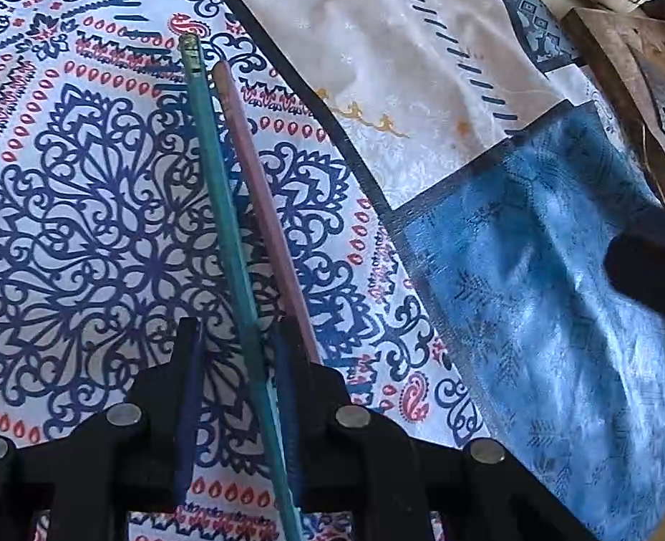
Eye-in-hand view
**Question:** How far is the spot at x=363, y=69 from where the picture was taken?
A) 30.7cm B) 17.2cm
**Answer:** B)

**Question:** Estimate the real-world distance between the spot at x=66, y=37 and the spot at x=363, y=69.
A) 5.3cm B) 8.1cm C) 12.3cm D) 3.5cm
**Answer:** C)

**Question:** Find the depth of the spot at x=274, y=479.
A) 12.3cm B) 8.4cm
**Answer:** A)

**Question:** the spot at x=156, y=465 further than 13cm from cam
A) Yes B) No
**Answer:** B)

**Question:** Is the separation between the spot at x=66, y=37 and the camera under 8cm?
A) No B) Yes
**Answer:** A)

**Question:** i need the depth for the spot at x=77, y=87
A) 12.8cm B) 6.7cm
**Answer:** A)

